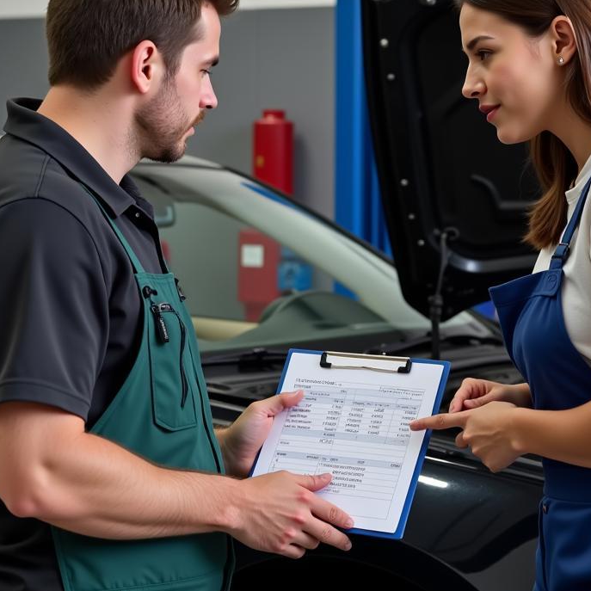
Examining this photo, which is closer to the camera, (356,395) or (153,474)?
(153,474)

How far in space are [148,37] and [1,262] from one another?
34cm

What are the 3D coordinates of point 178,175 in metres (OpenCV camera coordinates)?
(-0.33, -0.34, 3.41)

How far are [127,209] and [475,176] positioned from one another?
1.56 metres

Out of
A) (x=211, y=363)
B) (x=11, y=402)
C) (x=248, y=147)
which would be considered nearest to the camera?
(x=11, y=402)

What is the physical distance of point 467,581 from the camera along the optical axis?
2069mm

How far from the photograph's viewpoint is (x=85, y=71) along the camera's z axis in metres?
1.45

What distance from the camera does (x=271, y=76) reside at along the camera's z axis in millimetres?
7795

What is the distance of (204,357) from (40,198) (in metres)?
1.40

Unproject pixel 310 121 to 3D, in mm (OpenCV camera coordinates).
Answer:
(101, -1126, 7739)

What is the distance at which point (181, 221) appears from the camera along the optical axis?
325 cm

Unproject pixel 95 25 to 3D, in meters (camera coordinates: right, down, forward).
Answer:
(-0.24, -0.32, 1.43)

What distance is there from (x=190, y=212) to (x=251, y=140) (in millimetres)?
4703

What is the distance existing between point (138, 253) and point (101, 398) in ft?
0.65

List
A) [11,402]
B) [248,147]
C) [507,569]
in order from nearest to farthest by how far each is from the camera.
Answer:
[11,402], [507,569], [248,147]

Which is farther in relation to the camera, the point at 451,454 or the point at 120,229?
the point at 451,454

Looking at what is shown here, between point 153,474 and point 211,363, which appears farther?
point 211,363

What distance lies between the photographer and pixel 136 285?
57.0 inches

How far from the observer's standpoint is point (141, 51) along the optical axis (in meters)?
1.45

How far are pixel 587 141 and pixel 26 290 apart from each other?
2.56ft

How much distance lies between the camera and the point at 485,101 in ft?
5.37

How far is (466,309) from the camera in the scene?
297cm

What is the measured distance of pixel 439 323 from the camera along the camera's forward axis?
2.99 meters
